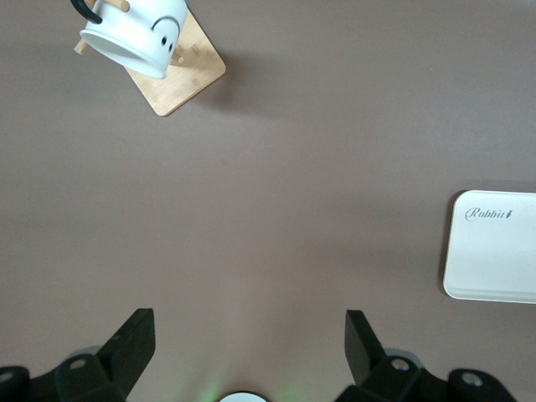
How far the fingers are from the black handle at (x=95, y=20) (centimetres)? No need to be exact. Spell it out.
Thirty-three centimetres.
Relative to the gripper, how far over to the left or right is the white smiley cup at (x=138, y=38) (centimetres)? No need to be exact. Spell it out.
Left: thirteen centimetres.
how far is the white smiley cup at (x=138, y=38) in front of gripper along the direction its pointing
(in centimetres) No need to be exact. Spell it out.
Eighteen centimetres.
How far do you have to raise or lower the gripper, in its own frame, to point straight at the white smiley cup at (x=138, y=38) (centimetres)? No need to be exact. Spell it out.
Up: twenty-two centimetres.
